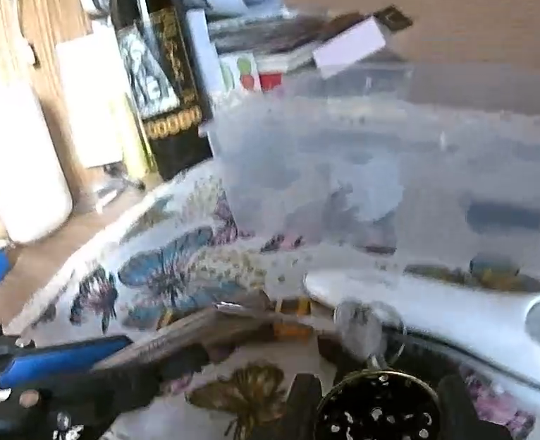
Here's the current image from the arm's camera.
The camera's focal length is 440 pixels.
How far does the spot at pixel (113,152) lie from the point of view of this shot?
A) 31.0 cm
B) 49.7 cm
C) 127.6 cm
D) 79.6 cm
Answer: B)
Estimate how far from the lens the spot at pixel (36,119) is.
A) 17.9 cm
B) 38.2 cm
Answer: B)
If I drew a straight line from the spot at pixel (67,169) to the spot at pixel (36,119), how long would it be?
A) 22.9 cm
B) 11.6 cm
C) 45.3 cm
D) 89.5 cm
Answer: B)
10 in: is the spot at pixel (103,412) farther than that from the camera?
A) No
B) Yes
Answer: A)
